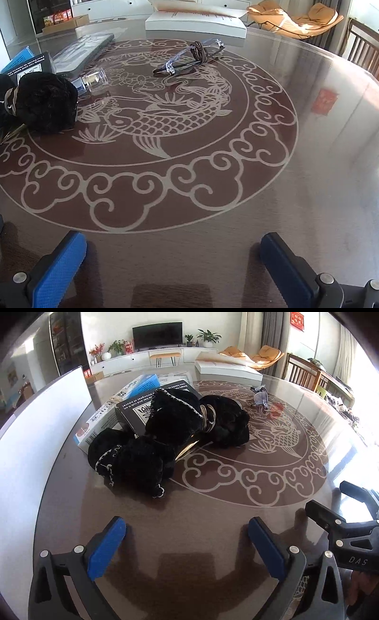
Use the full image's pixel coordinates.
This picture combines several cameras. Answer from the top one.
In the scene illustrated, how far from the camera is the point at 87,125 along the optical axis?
166 millimetres

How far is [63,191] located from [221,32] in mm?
389

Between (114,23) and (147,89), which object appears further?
(114,23)

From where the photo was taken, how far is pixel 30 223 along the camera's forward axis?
0.337 feet

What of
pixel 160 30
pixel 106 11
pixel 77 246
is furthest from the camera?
pixel 106 11

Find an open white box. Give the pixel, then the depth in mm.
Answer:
(195, 27), 357 mm

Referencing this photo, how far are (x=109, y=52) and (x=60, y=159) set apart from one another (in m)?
0.217

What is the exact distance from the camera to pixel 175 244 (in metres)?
0.107

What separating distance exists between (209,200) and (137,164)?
5.5 centimetres

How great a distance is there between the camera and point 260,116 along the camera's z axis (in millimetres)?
189

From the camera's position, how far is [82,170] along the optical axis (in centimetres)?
13.5

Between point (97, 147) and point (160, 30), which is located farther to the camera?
point (160, 30)

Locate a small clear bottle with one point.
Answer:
[90, 82]

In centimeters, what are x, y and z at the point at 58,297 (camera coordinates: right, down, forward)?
(-5.5, 6.0, 5.9)

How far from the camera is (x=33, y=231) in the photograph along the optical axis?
0.329ft

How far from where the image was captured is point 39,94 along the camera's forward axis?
0.131 metres

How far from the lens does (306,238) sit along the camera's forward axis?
113 mm

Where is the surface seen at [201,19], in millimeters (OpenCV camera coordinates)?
(30, -273, 355)

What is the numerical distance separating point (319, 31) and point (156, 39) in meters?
1.999

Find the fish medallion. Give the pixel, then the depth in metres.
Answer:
(148, 124), 0.169 metres
